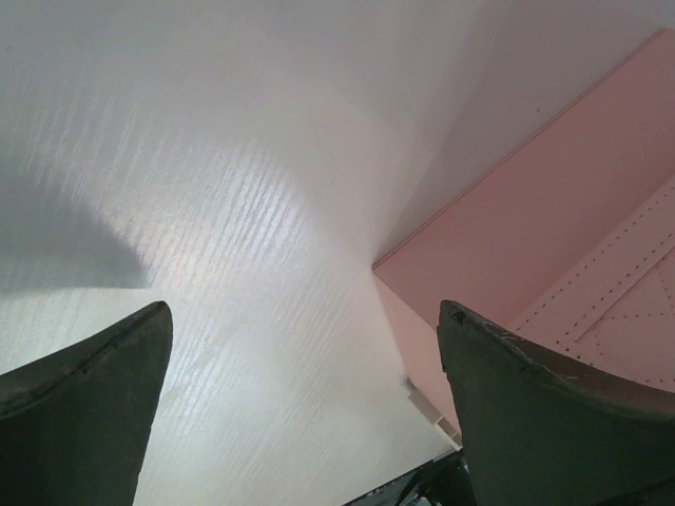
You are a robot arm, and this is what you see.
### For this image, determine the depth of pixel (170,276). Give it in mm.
152

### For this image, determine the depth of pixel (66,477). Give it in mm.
81

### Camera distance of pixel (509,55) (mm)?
198

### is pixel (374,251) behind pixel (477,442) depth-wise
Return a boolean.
True

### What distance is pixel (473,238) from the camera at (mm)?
209

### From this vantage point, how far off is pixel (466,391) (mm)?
124

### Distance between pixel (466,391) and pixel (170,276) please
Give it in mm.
101

